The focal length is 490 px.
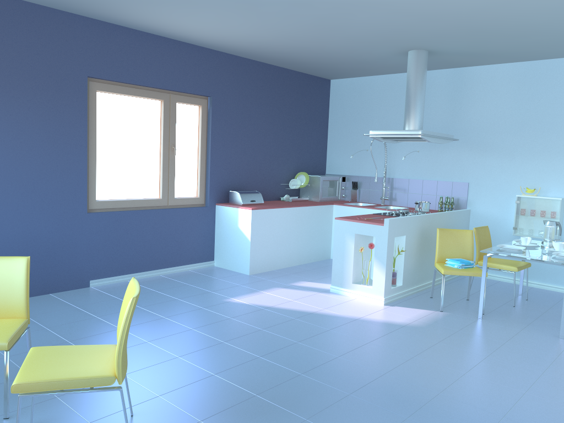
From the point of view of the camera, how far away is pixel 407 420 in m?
2.49

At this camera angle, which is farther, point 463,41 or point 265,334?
point 463,41

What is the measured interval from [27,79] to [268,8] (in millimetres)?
2093

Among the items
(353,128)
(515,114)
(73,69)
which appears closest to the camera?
(73,69)

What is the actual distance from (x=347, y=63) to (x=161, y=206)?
2.82 metres

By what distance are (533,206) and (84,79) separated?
15.6ft

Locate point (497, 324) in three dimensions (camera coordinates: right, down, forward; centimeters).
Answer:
(181, 95, 409)

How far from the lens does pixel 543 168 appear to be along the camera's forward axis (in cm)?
536

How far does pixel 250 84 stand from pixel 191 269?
2.35 metres

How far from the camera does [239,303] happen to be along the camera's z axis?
4364mm

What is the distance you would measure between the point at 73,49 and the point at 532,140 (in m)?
4.80

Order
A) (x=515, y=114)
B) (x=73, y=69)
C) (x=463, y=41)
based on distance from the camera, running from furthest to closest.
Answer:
1. (x=515, y=114)
2. (x=463, y=41)
3. (x=73, y=69)

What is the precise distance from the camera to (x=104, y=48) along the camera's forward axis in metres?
4.56

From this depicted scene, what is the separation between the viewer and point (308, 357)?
10.6 ft

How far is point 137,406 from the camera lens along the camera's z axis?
2.51 meters

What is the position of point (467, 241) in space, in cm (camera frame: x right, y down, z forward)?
(180, 29, 472)

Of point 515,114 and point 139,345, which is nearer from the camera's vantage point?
point 139,345

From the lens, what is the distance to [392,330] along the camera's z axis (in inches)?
151

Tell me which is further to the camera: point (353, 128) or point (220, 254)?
point (353, 128)

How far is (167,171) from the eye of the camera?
5.26 metres

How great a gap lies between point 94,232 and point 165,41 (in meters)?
2.08

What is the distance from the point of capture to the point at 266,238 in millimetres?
5602

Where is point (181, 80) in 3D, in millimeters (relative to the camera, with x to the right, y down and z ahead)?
(-1077, -1401, 5233)
